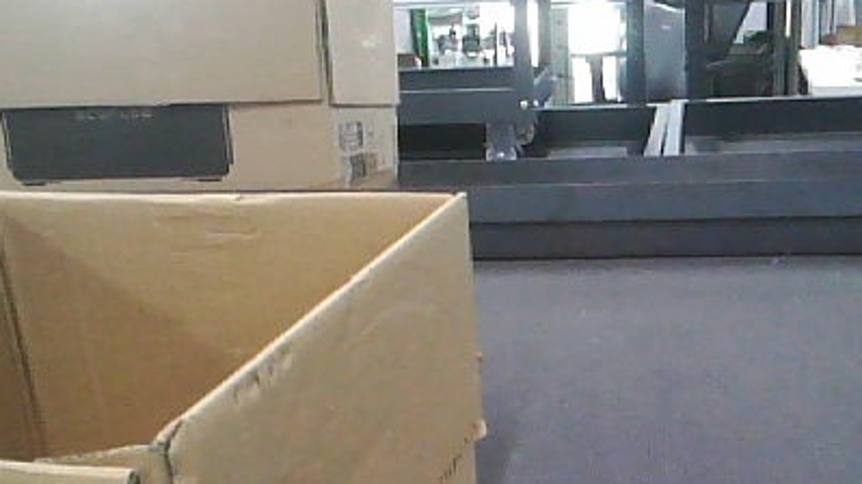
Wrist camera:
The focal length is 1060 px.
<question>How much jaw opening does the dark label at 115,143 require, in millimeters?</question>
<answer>About 79 mm</answer>
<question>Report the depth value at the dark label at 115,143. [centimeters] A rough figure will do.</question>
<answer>About 112 cm</answer>
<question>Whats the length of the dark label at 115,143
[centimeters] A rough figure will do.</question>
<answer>About 25 cm</answer>
